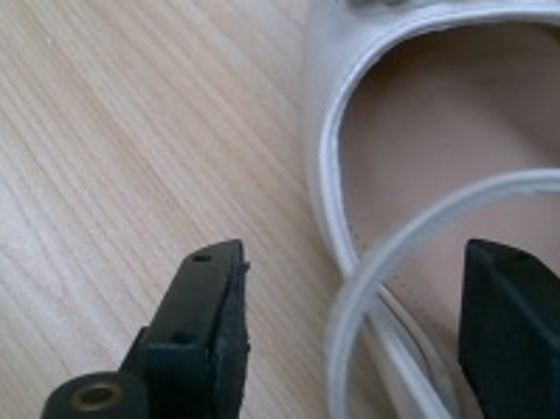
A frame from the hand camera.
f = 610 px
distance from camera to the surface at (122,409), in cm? approx. 6.5 centimetres
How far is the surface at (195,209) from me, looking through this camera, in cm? approx. 15.6 centimetres
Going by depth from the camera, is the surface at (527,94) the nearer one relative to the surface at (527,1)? no
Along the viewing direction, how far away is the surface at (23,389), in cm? approx. 15.1 centimetres
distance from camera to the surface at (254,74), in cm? approx. 16.2 centimetres
